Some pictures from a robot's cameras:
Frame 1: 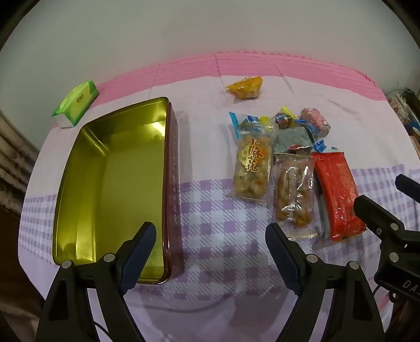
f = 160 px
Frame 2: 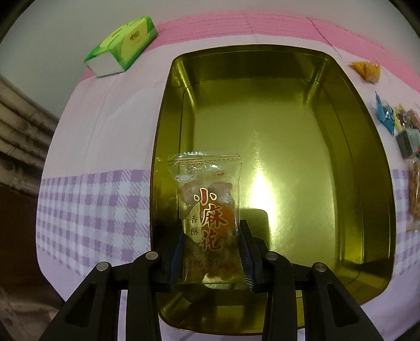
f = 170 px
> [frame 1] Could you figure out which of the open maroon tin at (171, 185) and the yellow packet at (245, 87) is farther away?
the yellow packet
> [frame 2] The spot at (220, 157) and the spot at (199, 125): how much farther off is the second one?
~2.0 inches
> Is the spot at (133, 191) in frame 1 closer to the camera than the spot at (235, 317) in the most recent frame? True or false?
false
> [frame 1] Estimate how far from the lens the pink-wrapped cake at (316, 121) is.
~7.9 inches
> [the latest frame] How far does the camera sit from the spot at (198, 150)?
~6.1 inches
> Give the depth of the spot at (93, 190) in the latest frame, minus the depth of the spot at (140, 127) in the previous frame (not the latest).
-3.6 inches
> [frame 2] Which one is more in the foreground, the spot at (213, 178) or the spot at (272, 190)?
the spot at (213, 178)
